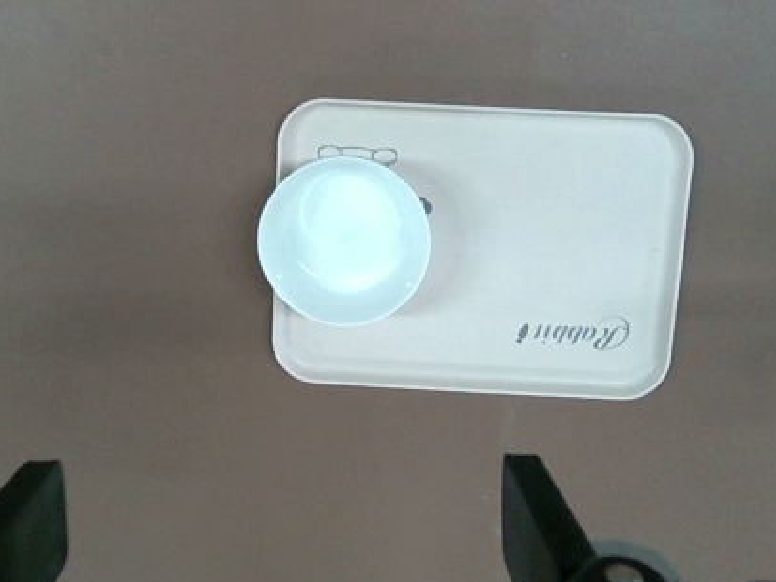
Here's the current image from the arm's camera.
Need depth of the white bowl located at <342, 241> from the camera. Give it in centimeters. approx. 54.6 cm
Measure the width of the white bowl located at <342, 241> from the image. Give it in centimeters. approx. 12.0 cm
